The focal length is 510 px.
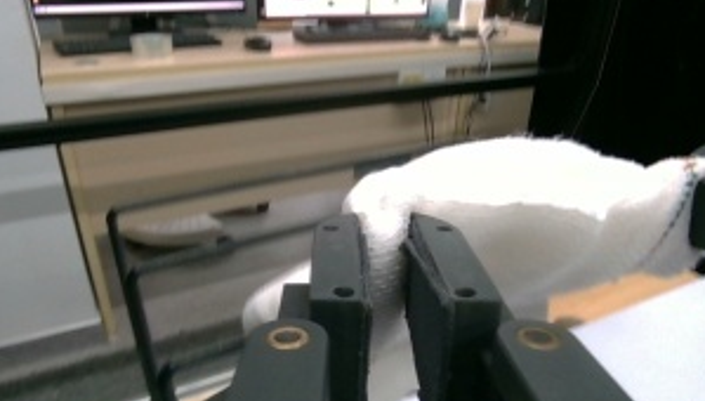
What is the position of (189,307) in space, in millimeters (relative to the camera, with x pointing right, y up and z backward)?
(-504, -332, -1545)

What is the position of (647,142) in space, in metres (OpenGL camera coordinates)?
(0.864, 0.168, -1.545)

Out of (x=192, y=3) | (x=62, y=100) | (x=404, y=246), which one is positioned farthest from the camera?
(x=192, y=3)

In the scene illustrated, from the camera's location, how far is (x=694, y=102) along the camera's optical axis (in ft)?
4.69

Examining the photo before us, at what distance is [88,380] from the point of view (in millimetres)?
1252

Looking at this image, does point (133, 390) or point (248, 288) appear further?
point (248, 288)

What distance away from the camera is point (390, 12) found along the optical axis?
5.972 ft

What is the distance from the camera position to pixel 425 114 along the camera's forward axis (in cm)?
166.8

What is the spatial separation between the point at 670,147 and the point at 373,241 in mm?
1670

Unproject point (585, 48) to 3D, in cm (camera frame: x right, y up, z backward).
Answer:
(63.1, 41.1, -143.5)

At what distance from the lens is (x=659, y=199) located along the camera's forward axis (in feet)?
0.47

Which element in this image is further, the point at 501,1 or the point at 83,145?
the point at 501,1

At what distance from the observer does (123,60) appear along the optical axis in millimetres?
1248

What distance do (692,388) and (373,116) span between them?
1205mm

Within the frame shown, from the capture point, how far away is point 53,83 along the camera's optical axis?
1093mm

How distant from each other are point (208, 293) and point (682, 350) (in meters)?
1.36

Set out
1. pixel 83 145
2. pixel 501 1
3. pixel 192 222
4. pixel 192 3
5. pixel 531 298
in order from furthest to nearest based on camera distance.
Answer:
1. pixel 501 1
2. pixel 192 222
3. pixel 192 3
4. pixel 83 145
5. pixel 531 298

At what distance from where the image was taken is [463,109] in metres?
1.70

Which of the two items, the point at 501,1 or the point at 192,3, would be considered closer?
the point at 192,3

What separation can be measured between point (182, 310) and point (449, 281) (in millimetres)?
1579

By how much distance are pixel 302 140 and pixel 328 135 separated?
0.08 meters

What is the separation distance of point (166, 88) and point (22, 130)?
1.356ft

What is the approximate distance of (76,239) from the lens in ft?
4.09
